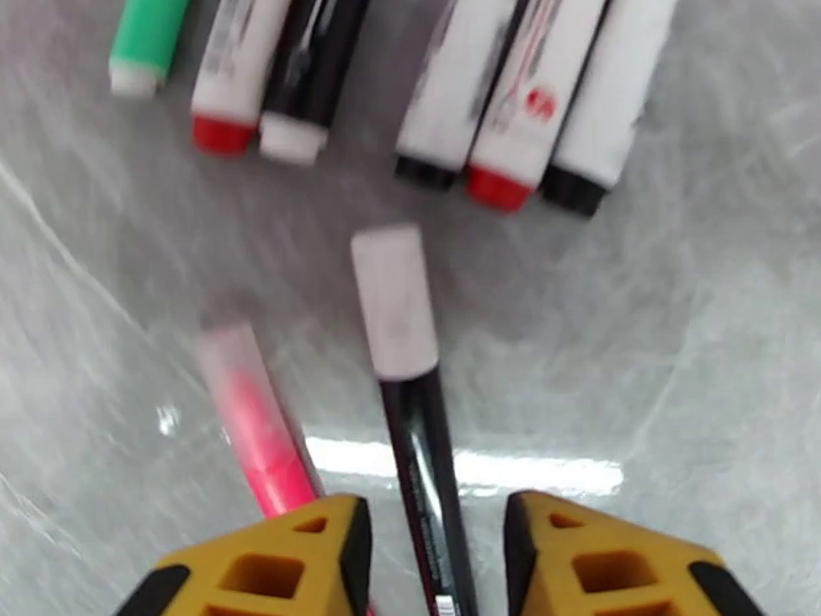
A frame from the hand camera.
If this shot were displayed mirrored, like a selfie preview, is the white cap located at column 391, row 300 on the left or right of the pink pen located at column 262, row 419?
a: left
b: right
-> a: left
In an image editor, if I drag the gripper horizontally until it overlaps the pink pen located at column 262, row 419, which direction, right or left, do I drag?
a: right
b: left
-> b: left
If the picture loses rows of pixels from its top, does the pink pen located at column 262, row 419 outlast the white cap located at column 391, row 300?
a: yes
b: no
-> a: yes
